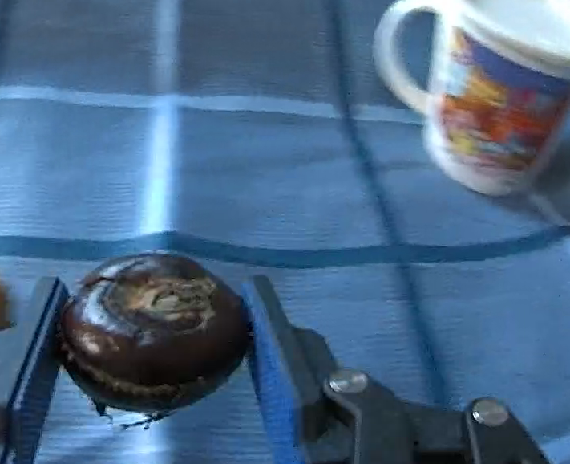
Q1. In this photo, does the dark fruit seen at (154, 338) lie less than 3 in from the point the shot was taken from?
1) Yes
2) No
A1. 2

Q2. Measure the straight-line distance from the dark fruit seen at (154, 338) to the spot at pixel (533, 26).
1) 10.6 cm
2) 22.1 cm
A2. 2

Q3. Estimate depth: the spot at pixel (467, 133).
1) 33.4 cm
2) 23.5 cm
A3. 2

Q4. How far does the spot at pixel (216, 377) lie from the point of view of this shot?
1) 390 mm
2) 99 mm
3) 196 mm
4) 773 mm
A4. 2

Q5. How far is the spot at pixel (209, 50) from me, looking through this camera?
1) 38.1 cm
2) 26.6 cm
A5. 2

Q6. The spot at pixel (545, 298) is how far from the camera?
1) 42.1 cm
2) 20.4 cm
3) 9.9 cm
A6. 2

